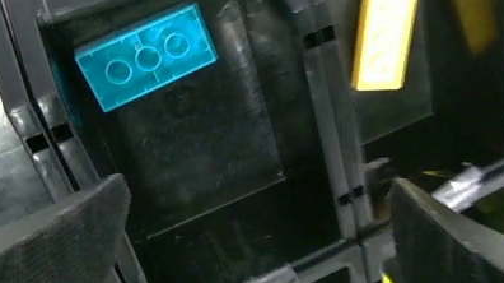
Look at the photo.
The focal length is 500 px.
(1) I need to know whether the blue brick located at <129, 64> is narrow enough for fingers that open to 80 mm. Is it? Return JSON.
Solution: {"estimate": true}
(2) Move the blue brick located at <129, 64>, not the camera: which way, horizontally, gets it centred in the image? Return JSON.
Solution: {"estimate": "right"}
